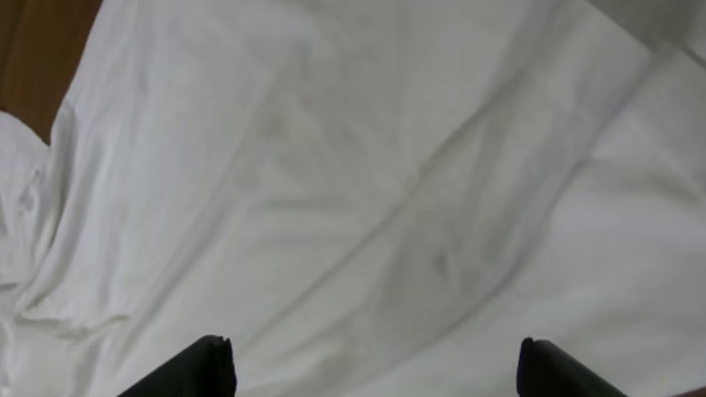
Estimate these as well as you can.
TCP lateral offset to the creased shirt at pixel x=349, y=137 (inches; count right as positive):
-0.5
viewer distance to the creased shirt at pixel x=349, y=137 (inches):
8.5
